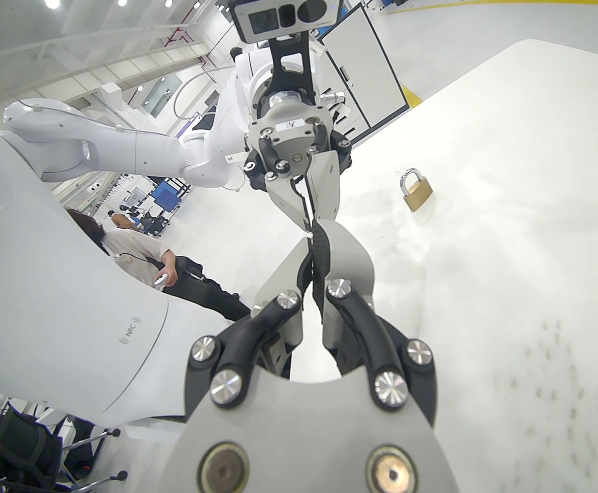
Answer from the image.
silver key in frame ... No.
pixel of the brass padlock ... (417, 189)
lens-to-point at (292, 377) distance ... 11.9 in.
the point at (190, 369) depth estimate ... 2.6 in.
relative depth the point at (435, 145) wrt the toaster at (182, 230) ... Not found.
